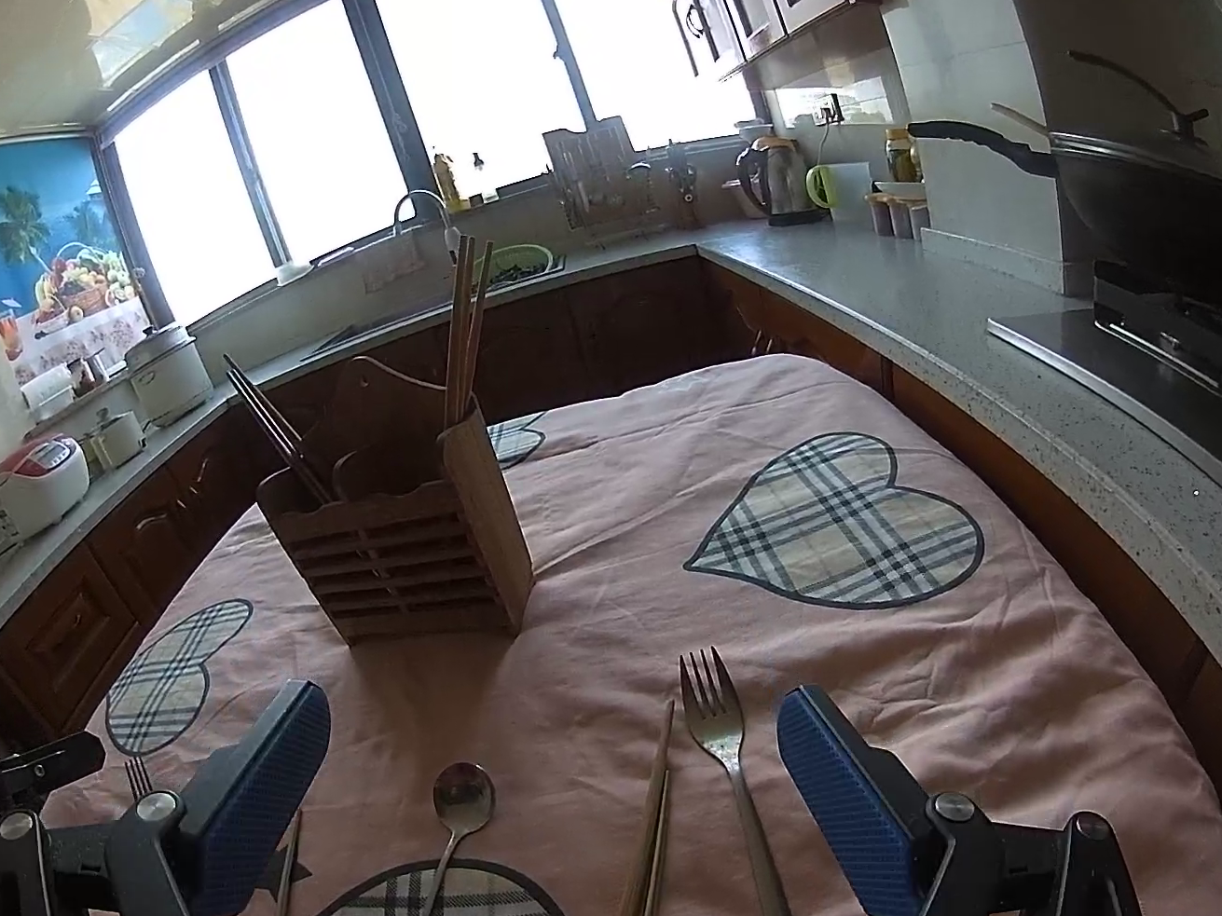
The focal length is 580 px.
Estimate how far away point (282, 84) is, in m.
1.590
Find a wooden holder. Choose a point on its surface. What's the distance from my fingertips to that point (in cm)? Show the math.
Where the fingertips would meet: at (553, 681), depth: about 12.9 cm
Wooden holder: at (432, 559), depth: about 34.4 cm
Ahead = object depth - fingertip depth = 34.4 - 12.9 = 21.5 cm
Right of the fingertips: about -7.2 cm
Down from the fingertips: about -1.5 cm
Straight-line distance = sqrt(ahead^2 + right^2 + down^2) = sqrt(21.5^2 + (-7.2)^2 + (-1.5)^2) = 22.7 cm
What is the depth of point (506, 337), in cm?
143.8
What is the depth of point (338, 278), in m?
1.867
